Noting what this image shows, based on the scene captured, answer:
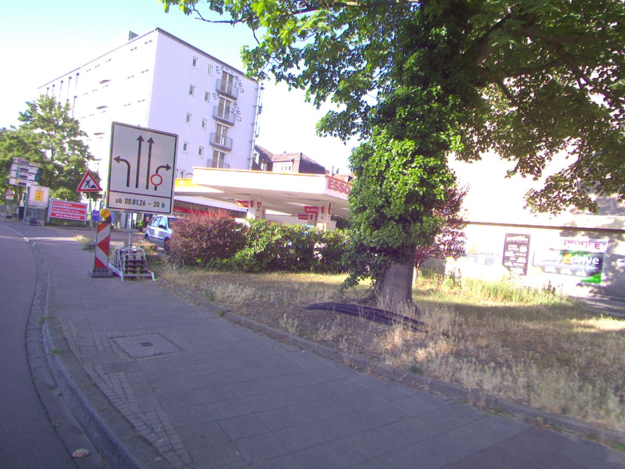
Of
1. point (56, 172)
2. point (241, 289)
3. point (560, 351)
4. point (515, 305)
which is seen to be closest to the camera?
point (560, 351)

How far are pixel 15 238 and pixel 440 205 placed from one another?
22190 mm

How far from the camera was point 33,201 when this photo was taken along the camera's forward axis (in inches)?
1274

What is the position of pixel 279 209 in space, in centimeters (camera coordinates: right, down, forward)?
(-286, -207, 3404)

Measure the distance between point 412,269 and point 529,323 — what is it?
128 inches

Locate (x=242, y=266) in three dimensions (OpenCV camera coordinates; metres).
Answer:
(-1.93, 0.86, 10.82)

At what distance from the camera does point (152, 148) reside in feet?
32.6

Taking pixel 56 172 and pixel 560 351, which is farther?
pixel 56 172

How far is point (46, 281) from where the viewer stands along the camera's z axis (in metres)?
8.75

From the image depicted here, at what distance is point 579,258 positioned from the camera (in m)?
20.2

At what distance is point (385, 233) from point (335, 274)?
7.58 metres

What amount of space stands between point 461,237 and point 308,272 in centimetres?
500

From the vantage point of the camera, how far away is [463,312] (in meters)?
7.40

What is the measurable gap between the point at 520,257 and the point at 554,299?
40.1 ft

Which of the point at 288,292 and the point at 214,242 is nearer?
the point at 288,292

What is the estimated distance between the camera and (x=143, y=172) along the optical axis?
987cm

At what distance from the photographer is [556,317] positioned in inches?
340

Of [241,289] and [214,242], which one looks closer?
[241,289]

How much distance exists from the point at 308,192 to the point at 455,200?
933 centimetres

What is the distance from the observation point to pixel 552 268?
21109 millimetres

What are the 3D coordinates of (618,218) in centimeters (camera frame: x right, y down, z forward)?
(1584, -79, 1891)

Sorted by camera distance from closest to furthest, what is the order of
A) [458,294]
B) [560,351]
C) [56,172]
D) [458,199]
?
[560,351] → [458,294] → [458,199] → [56,172]

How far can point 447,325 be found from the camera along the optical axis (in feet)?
17.6
